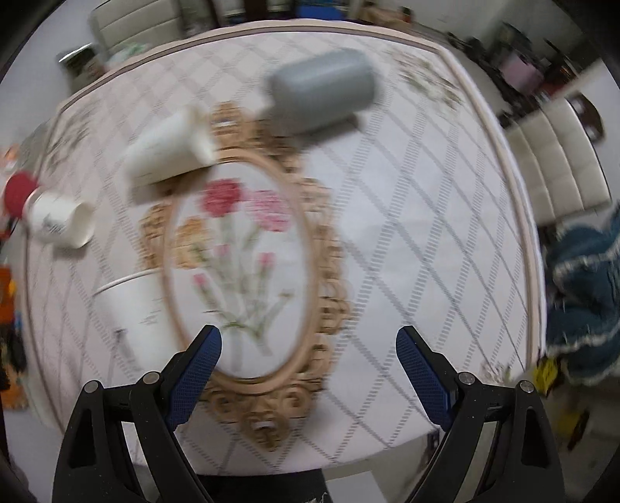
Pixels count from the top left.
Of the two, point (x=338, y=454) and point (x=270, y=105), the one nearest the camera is point (x=338, y=454).
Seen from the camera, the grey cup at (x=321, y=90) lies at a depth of 17.4cm.
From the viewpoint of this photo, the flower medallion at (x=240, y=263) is 21.9cm away.
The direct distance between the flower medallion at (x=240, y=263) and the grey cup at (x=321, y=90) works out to 17.9cm.
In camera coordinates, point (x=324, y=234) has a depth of 22.9cm.
